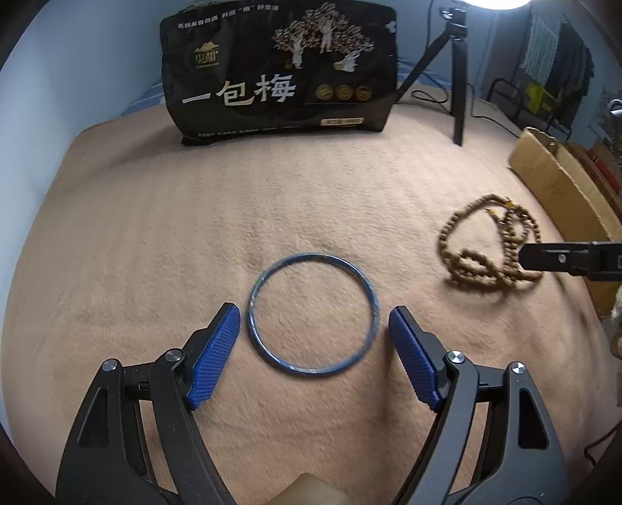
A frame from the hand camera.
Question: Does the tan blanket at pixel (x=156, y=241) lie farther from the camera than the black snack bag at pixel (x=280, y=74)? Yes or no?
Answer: No

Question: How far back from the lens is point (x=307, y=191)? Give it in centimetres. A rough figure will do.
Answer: 18

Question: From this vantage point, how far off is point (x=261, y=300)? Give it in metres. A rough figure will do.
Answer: 0.12

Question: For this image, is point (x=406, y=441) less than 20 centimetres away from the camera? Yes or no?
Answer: Yes

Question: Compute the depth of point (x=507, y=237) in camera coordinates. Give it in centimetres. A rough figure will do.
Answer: 15

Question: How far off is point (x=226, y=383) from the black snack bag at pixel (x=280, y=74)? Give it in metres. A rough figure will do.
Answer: 0.24

